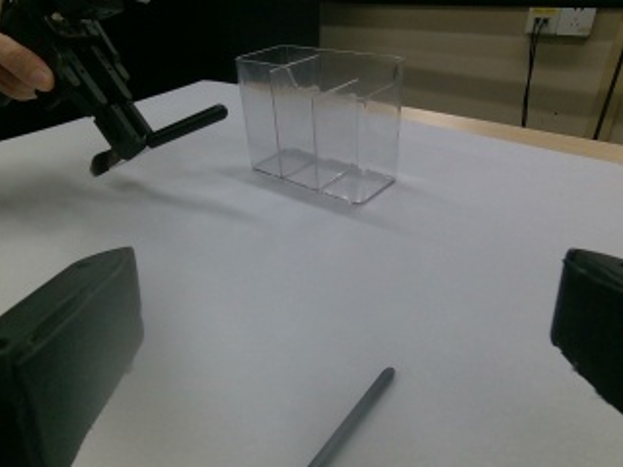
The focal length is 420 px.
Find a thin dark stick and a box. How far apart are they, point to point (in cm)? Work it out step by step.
Thin dark stick: pixel (378, 388), depth ≈ 19.4 cm
Box: pixel (320, 94), depth ≈ 30.2 cm
Gap across the image ≈ 17.2 cm
Depth gap = 30.2 - 19.4 = 10.8 cm
Total distance = sqrt(gap across the image^2 + depth gap^2) = sqrt(17.2^2 + 10.8^2) = 20.3 cm
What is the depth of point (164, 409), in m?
0.193
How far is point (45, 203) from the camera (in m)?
0.370
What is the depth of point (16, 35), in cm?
29.2
